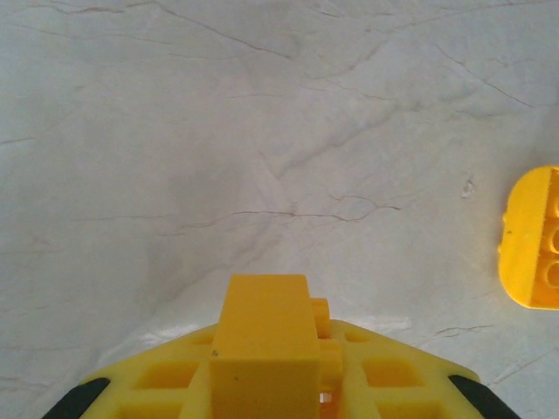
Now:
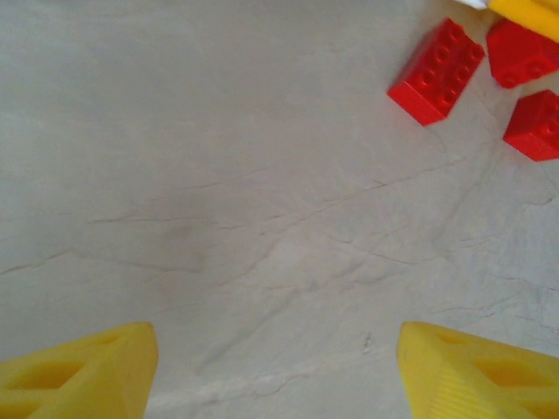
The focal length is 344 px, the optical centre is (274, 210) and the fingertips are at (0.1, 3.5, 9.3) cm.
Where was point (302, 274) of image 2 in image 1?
[406, 90]
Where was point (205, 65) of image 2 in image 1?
out of view
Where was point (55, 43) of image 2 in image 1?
out of view
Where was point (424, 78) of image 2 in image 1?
out of view
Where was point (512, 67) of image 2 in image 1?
out of view
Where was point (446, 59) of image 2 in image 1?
out of view
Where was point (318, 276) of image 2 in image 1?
[424, 95]
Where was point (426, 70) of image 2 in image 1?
out of view
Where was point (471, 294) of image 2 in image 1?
out of view
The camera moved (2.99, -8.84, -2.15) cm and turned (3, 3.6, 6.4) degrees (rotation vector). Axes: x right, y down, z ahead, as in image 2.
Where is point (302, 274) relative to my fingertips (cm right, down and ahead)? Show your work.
Match in image 1: (406, 90)
Lens distortion: small
Corrected for the turn = (406, 90) rotated by (-3, -3.6, -6.4) degrees = (367, 100)
Shift in y = 100 - 274 = -174 px
Pixels from centre = 100 - 210 = -110 px
Depth = (focal length × move down - pixels from centre × move ahead) / shift = (344 × (-8.84) - (-110) × (-2.15)) / (-174) = (-3040.96 - 236.5) / (-174) = -3277.46 / (-174) = 18.8 cm
Right of the camera = (x - centre x) × depth / focal length = (302 - 274) × 18.8 / 344 = 1.5 cm
Down from the camera = (y - centre y) × depth / focal length = (274 - 210) × 18.8 / 344 = 3.5 cm
Offset = (right, down, depth) - fingertips = (1.5, 3.5, 18.8) - (0.1, 3.5, 9.3) = (1.4, 0.0, 9.5) cm
Between the fingers? no
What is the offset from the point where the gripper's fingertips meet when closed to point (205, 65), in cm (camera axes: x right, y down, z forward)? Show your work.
Match in image 1: out of view, so can't triangulate
Estimated depth ≈ 17.4 cm
Right of the camera = (x - centre x) × depth / focal length = (205 - 274) × 17.4 / 344 = -3.5 cm
Down from the camera = (y - centre y) × depth / focal length = (65 - 210) × 17.4 / 344 = -7.3 cm
Offset = (right, down, depth) - fingertips = (-3.5, -7.3, 17.4) - (0.1, 3.5, 9.3) = (-3.6, -10.8, 8.1) cm
Between the fingers? no
